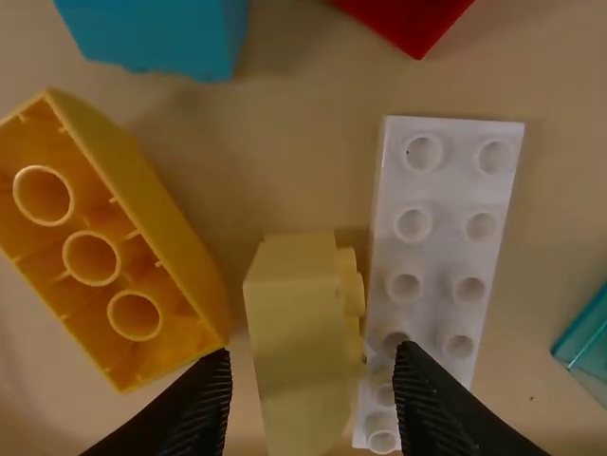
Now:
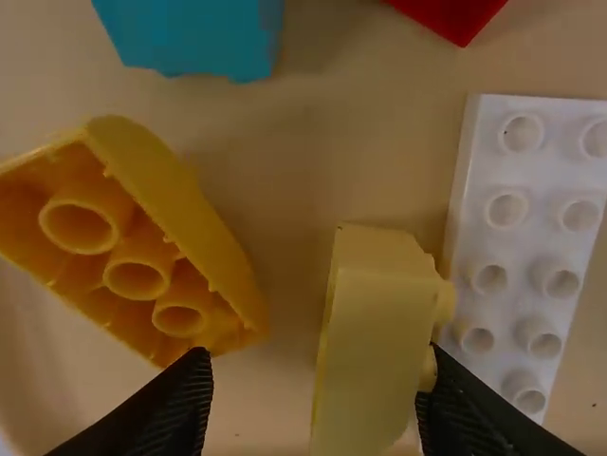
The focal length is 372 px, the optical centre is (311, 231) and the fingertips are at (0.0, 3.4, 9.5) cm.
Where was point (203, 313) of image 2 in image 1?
[159, 306]
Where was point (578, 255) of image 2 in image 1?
[482, 263]
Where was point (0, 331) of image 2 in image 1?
out of view
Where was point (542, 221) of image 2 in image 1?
[448, 233]
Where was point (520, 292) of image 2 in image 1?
[432, 298]
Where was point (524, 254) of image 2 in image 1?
[434, 263]
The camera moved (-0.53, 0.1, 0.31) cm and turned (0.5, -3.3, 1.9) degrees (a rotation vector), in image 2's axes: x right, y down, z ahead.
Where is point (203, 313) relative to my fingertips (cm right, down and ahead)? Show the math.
Same point in image 1: (159, 306)
Lens distortion: small
With the camera's turn undone = (159, 306) rotated by (-0.5, 3.3, -1.9) degrees = (186, 312)
Shift in x = 186 - 203 = -17 px
Pixels from centre = 186 - 311 = -125 px
Depth = (focal length · move right - pixels from centre · move ahead) / shift = (372 · (-0.53) - (-125) · 0.31) / (-17) = (-197.16 - (-38.75)) / (-17) = -158.41 / (-17) = 9.3 cm
Right of the camera = (x - centre x) · depth / focal length = (203 - 311) · 9.3 / 372 = -2.7 cm
Down from the camera = (y - centre y) · depth / focal length = (313 - 231) · 9.3 / 372 = 2.1 cm
Offset = (right, down, depth) - fingertips = (-2.7, 2.1, 9.3) - (0.0, 3.4, 9.5) = (-2.7, -1.3, -0.2) cm
If I closed now, would that point be between the fingertips? maybe
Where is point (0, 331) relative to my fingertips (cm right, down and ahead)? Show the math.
Same point in image 1: out of view, so can't triangulate
Depth by eye ≈ 10.7 cm
Right of the camera ≈ -9.1 cm
Down from the camera ≈ 2.9 cm
Offset = (right, down, depth) - fingertips = (-9.1, 2.9, 10.7) - (0.0, 3.4, 9.5) = (-9.1, -0.5, 1.2) cm
If I closed now, would that point be between the fingertips? no
